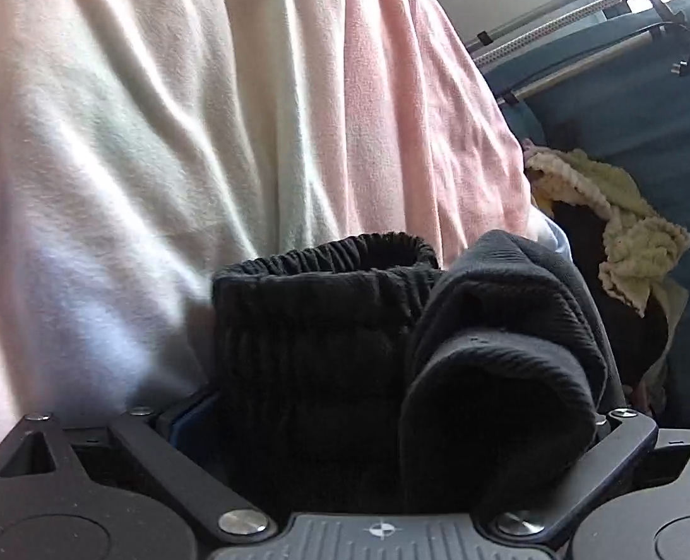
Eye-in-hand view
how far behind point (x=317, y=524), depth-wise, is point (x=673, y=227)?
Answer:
102.2cm
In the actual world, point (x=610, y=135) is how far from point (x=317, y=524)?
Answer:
148.6cm
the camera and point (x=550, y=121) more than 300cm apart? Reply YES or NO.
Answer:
NO
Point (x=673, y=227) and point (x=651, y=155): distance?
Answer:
25.9cm
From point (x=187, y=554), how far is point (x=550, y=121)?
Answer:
148.5cm
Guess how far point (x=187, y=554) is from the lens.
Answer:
5.4cm
